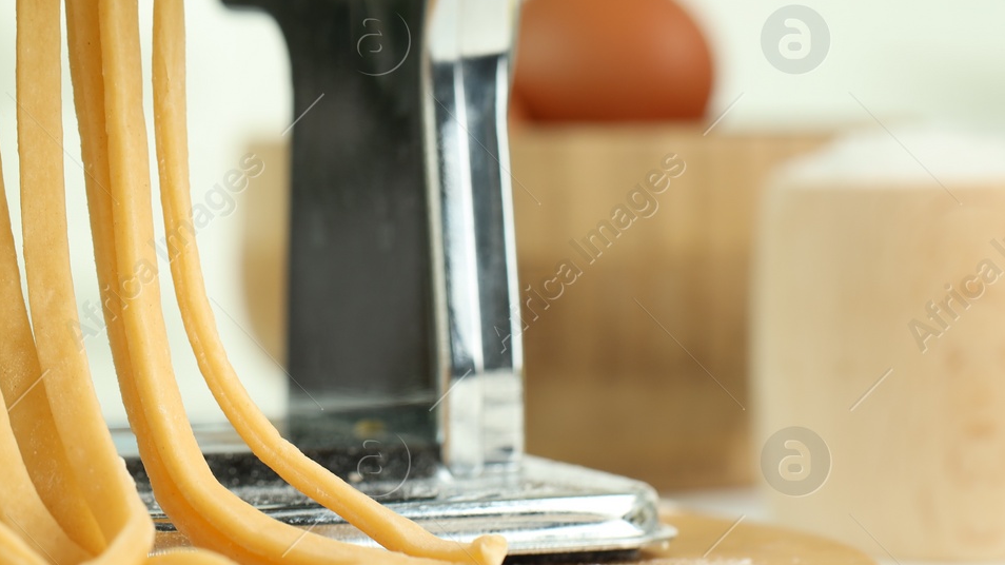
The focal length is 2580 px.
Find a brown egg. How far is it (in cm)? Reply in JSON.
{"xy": [610, 55], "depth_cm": 58.9}
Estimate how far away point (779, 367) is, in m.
0.50
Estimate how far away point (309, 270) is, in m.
0.46
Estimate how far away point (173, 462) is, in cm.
37.9
